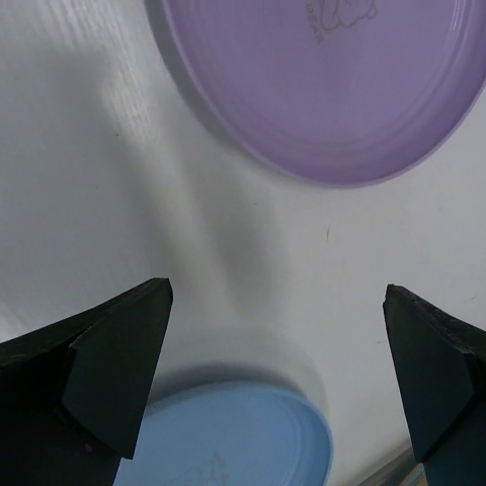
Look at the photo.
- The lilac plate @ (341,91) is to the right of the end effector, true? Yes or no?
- yes
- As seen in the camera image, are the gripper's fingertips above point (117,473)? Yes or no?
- yes
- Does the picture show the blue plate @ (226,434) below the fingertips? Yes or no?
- yes
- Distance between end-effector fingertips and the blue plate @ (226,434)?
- about 17.1 cm
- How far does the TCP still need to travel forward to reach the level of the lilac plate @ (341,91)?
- about 12.5 cm
